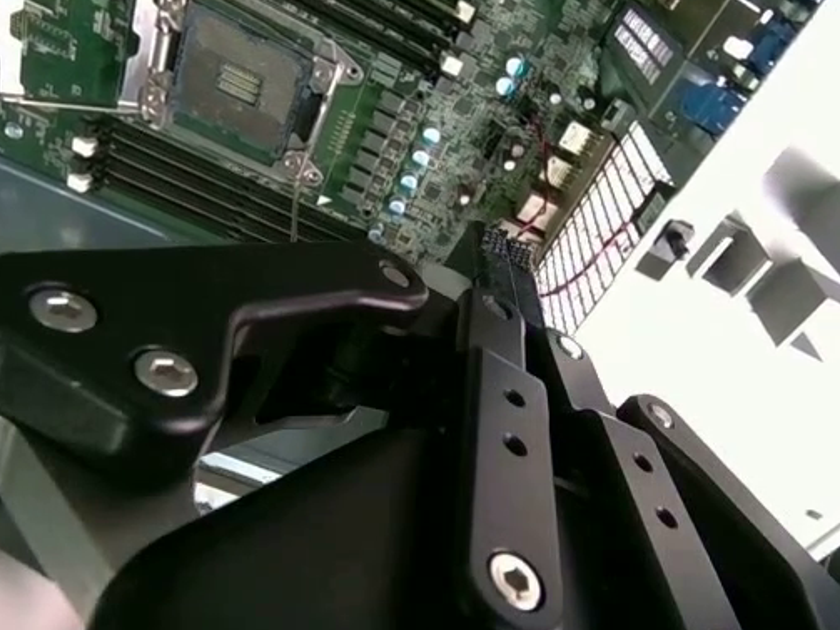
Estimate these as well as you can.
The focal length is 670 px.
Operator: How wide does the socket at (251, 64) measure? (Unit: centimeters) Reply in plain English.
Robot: Just about 5.6 centimetres.
